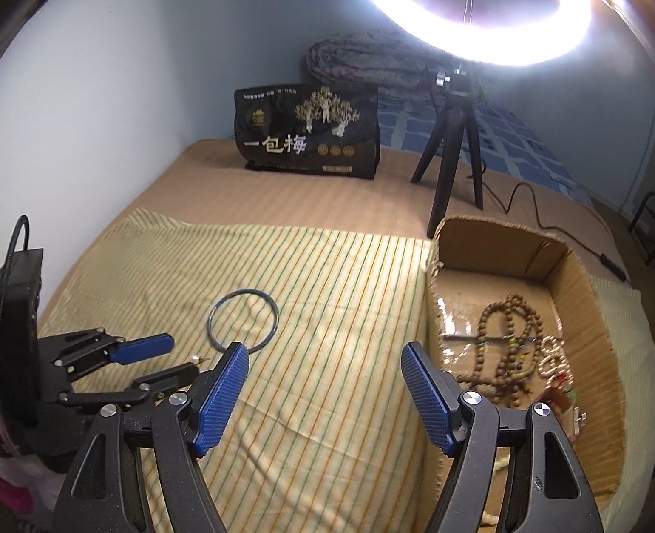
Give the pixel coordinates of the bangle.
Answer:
[243,321]

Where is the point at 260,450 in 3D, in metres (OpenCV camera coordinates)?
(-0.048, 0.131, 0.149)

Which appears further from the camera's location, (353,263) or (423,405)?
(353,263)

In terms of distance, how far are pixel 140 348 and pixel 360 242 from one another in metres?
0.24

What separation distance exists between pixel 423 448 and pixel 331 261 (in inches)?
7.59

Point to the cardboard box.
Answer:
(585, 291)

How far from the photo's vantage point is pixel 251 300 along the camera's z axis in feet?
0.79

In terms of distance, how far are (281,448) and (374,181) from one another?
0.36 metres

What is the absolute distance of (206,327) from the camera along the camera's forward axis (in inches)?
8.75

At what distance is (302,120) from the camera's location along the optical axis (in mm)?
349

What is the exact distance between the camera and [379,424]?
0.523 feet

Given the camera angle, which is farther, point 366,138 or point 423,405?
point 366,138

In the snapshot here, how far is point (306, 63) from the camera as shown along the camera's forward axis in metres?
0.87

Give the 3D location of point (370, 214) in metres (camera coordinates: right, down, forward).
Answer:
(0.054, -0.065, 0.322)

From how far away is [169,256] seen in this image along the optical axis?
0.945ft

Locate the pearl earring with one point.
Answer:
(197, 359)

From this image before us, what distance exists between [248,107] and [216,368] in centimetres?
40.6

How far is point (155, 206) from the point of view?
14.76 inches

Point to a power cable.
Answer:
(611,266)

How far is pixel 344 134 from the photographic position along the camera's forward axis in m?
0.34

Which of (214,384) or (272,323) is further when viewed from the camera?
(272,323)
